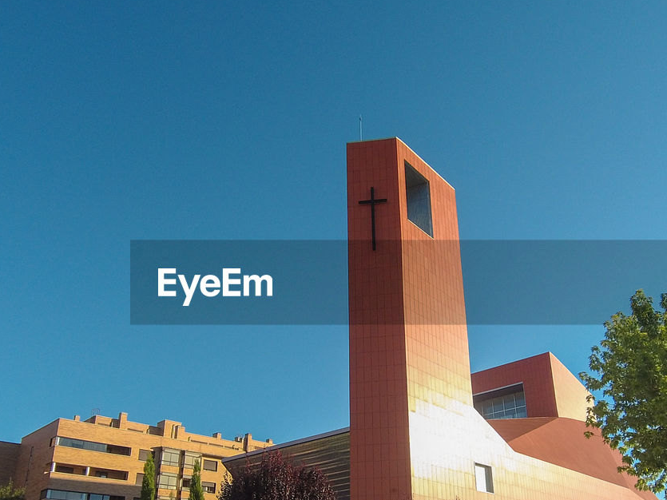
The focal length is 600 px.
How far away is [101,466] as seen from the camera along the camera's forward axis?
60.2 m

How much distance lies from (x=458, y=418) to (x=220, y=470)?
4064 cm

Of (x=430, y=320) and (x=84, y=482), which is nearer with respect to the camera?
(x=430, y=320)

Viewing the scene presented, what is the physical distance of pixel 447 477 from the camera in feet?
112

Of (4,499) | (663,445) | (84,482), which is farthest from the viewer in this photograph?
(84,482)

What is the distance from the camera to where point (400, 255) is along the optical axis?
122 feet

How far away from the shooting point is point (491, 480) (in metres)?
38.8

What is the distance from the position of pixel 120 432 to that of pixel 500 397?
44801mm

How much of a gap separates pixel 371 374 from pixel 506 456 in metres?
14.1

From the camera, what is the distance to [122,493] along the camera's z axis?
60786 millimetres

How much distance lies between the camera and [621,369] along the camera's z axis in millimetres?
14527

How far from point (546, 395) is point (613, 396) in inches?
2181

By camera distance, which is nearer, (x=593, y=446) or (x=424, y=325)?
(x=424, y=325)

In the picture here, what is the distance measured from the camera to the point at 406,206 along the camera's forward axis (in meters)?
40.0

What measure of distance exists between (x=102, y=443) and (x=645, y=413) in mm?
59918

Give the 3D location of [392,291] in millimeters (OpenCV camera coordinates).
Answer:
(3500, 2533, 36468)

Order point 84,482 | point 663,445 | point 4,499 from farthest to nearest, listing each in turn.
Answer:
point 84,482 > point 4,499 > point 663,445

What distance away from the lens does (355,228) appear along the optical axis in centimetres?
3854

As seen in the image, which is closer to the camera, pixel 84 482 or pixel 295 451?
pixel 295 451

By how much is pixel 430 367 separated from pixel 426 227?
10.5m

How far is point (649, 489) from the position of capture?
14307 mm

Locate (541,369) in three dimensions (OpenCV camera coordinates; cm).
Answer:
(2303, 1340, 6819)

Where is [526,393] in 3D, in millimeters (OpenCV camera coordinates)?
(21404, 16165, 68339)
